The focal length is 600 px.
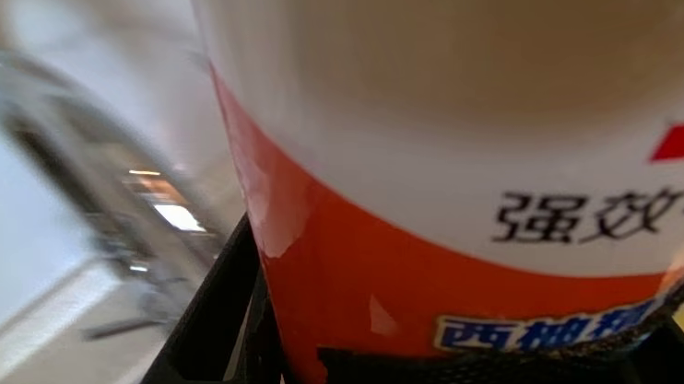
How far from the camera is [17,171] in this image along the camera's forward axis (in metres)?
0.46

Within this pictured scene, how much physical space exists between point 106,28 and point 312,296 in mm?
432

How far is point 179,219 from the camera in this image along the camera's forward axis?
290 mm

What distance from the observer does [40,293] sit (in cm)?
53.7

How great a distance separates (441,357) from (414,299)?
1.2 centimetres

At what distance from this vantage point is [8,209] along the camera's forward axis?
470 millimetres

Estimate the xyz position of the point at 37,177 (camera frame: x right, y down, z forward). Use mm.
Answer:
(-237, -11, 473)

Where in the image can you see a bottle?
(505, 171)

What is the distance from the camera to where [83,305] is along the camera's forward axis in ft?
1.89

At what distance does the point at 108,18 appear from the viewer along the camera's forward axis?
44.6 cm

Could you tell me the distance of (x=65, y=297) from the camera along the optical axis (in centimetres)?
56.0

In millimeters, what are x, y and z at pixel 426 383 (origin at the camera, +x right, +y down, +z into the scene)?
(11, 25, 77)

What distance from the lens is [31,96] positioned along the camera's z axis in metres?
0.29

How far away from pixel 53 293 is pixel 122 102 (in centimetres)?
19.5

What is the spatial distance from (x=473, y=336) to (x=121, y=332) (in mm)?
568
